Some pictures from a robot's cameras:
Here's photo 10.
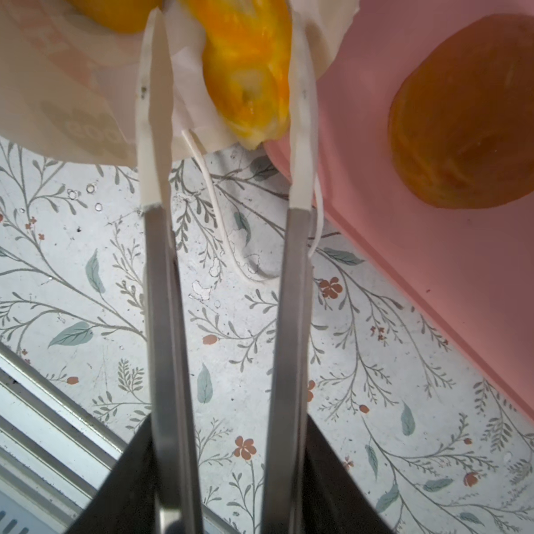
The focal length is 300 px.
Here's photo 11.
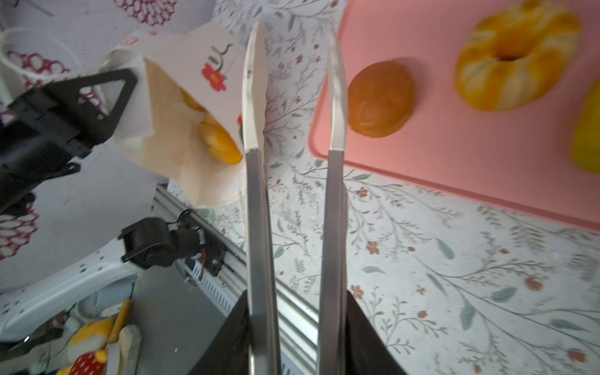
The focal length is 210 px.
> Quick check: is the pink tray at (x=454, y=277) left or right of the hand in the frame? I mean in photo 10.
right
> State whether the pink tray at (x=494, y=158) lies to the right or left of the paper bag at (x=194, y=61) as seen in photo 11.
right
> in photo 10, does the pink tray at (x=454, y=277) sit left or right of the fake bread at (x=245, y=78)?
right
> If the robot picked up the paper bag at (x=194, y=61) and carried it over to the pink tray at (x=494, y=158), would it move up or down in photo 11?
down
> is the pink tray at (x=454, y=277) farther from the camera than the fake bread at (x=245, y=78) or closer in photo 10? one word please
farther
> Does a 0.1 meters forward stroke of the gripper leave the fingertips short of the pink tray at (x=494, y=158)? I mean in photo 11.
Yep
